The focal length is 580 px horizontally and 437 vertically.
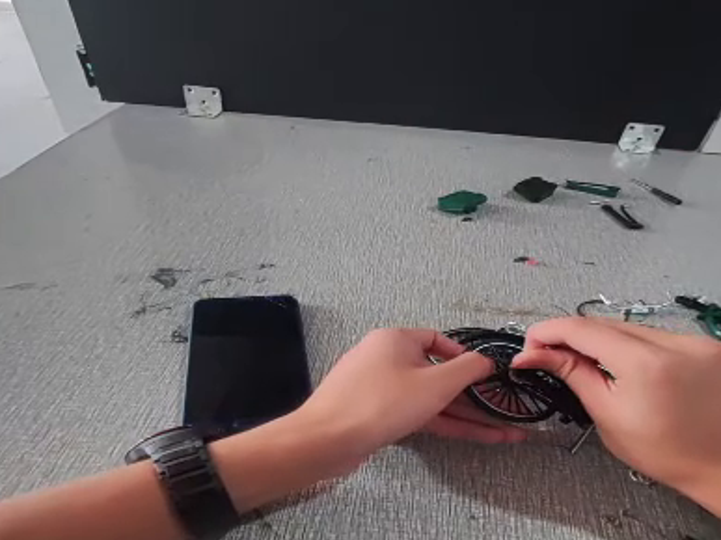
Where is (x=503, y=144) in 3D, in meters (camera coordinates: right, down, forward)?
(0.178, -0.194, 0.778)

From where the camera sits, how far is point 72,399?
33.5cm

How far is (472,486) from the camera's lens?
0.912ft

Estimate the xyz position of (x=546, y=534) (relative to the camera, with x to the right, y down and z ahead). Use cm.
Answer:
(9.2, 17.1, 25.0)

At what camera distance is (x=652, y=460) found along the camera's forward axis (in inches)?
9.42

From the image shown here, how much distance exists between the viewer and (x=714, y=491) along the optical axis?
8.87 inches

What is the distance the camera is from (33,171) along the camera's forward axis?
0.673 meters

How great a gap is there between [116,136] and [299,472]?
696 mm

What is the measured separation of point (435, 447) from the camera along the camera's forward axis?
0.995ft

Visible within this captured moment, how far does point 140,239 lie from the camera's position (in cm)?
52.5

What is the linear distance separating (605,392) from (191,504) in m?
0.200

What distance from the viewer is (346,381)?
26.4 cm

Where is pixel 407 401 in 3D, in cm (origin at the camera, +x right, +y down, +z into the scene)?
(2.1, 8.0, 25.2)

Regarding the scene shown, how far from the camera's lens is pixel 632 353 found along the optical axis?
24.4 centimetres

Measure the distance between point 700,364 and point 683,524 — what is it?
0.122 metres
